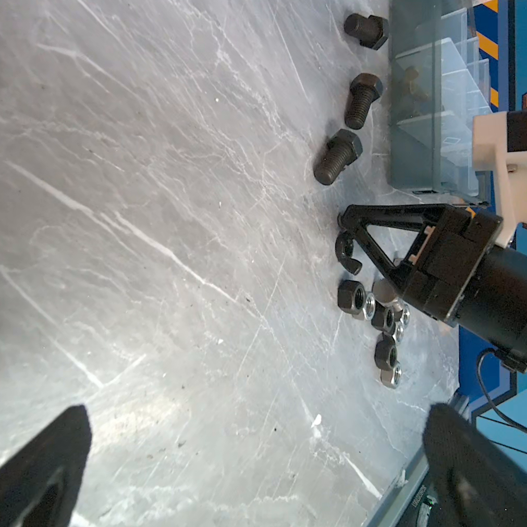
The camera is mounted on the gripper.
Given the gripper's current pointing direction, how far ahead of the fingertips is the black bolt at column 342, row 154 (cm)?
About 19.3 centimetres
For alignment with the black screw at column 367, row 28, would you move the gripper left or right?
Right
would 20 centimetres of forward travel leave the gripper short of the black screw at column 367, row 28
Yes
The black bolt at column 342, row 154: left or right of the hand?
Right
